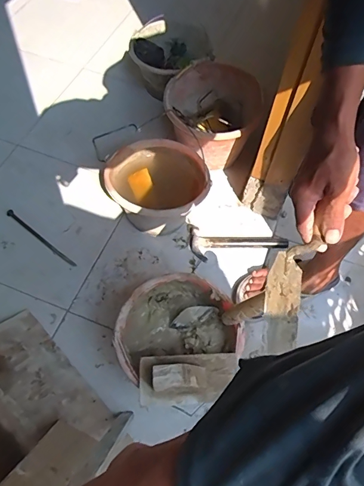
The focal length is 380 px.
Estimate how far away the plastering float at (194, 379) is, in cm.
67.2
